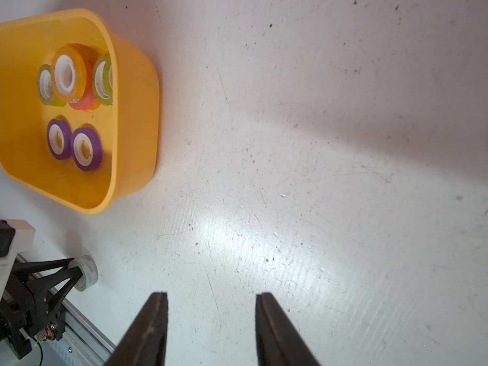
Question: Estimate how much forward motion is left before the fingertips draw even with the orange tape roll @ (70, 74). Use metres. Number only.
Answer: 0.216

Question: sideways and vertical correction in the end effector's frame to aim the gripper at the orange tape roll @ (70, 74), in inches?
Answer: left by 6.8, up by 2.9

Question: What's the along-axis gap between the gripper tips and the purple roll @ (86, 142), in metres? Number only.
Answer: 0.222

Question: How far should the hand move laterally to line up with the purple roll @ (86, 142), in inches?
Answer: left by 7.0

